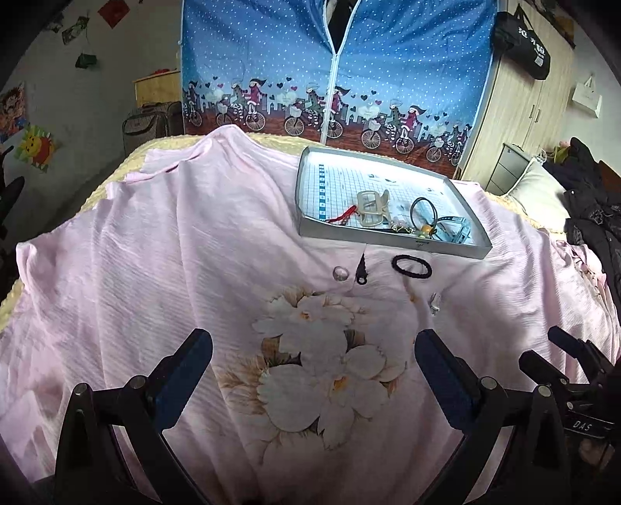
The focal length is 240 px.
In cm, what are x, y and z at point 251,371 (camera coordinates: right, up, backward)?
(-4.2, -7.6, -14.9)

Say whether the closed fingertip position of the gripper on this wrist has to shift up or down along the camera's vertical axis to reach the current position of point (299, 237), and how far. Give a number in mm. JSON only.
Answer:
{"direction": "up", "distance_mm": 68}

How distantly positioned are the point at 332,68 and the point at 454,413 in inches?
44.43

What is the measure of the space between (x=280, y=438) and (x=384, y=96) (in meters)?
1.156

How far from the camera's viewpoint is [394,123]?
923 millimetres

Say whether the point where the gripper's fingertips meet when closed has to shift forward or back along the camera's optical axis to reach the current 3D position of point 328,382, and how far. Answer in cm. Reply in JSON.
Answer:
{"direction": "forward", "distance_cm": 2.9}

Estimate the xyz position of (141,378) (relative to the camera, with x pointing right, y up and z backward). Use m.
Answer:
(-0.060, -0.041, -0.060)

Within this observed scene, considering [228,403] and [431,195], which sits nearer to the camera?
[228,403]

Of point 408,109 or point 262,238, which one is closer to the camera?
point 262,238

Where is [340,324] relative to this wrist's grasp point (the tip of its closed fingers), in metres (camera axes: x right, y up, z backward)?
(0.026, -0.022, -0.077)

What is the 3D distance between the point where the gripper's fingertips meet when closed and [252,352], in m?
0.061

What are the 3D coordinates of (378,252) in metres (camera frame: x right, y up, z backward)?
(0.092, 0.013, -0.324)

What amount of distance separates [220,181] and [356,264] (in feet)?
0.834

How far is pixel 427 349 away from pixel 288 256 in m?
0.211

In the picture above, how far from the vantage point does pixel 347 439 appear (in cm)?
13.6

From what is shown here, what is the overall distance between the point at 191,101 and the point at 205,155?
0.889 metres

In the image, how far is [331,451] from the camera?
0.129 meters

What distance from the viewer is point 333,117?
0.938m

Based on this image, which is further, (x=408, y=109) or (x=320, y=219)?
(x=408, y=109)

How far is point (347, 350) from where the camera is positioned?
0.182 metres

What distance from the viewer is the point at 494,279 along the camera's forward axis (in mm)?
312

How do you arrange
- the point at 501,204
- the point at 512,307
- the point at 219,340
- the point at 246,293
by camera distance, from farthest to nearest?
the point at 501,204 → the point at 512,307 → the point at 246,293 → the point at 219,340

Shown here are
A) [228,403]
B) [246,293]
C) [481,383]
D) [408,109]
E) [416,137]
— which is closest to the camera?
[481,383]

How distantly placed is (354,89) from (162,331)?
3.579 feet

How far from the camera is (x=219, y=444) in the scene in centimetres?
11.0

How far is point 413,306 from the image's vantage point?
248mm

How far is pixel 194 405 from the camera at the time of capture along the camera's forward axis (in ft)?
0.399
